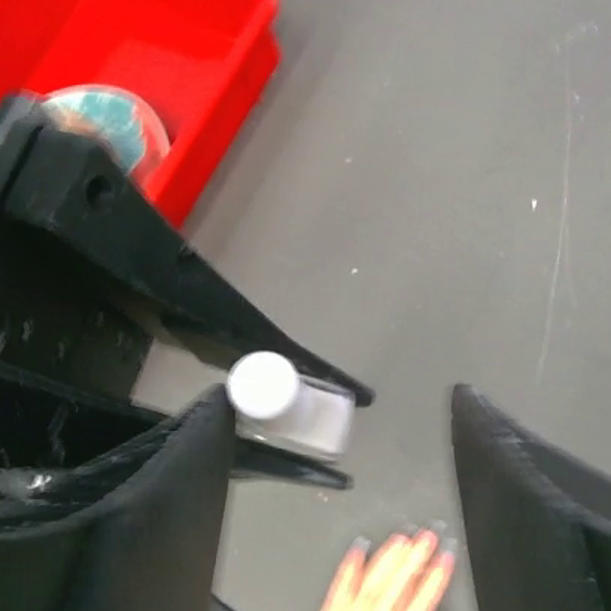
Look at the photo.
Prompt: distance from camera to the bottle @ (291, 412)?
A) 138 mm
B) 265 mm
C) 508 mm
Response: A

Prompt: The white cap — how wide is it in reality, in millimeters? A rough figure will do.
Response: 16 mm

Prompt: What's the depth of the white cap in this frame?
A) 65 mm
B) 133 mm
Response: B

